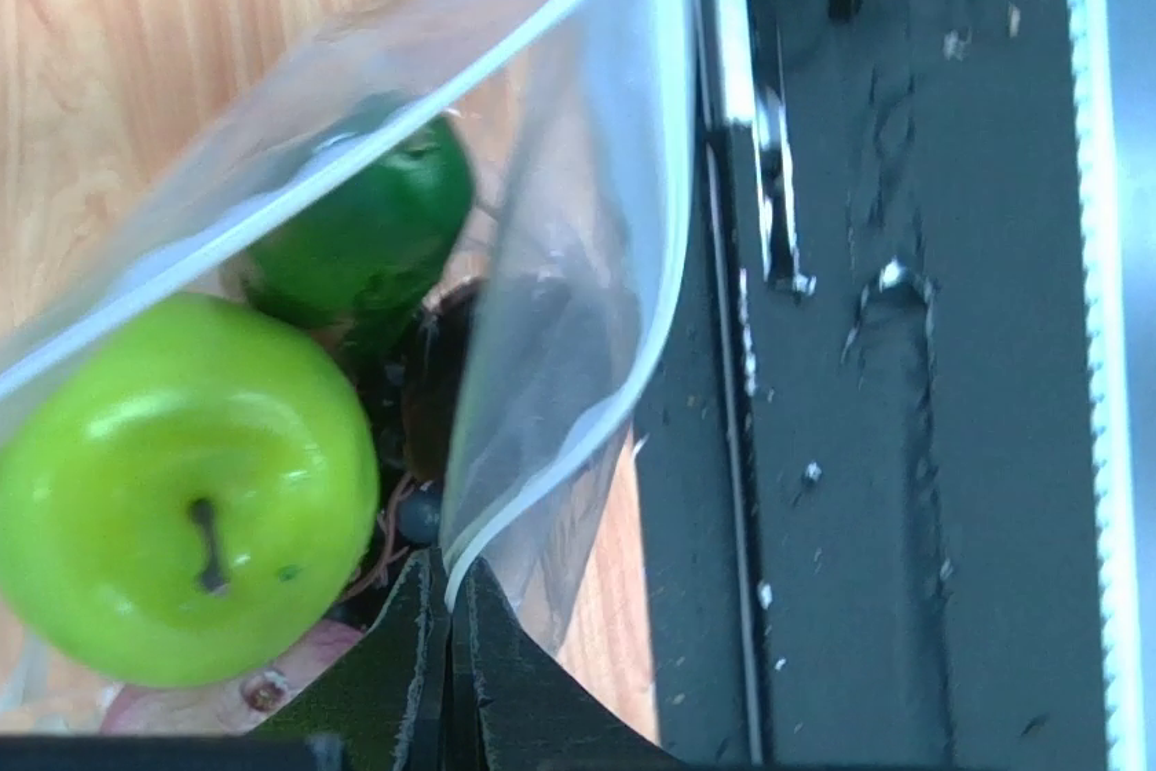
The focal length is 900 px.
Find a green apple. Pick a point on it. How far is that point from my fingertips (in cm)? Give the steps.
Where the fingertips would meet: pixel (451, 581), depth ≈ 14.9 cm
Green apple: pixel (176, 494), depth ≈ 16.3 cm
Ahead = object depth − fingertip depth = 16.3 − 14.9 = 1.4 cm
Right of the fingertips ≈ -5.0 cm
Down from the fingertips ≈ -1.4 cm
Distance = √(ahead² + right² + down²) = √(1.4² + (-5.0)² + (-1.4)²) = 5.4 cm
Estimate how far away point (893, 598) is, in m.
0.30
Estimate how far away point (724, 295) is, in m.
0.30
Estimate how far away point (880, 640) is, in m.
0.31
